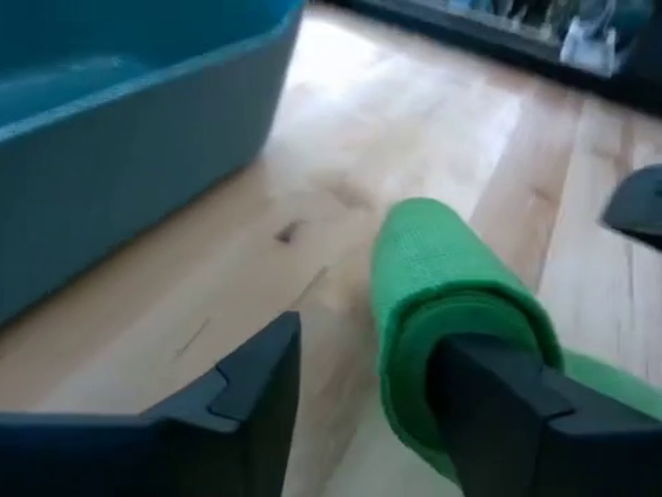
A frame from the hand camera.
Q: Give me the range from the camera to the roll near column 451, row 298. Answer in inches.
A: 3.7
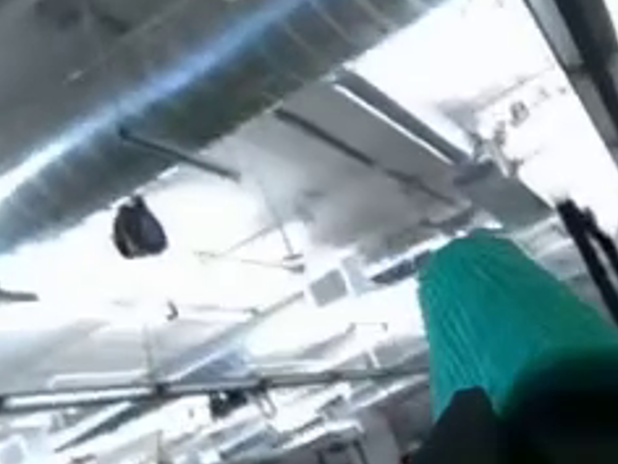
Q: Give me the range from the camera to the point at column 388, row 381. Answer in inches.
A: 205.3
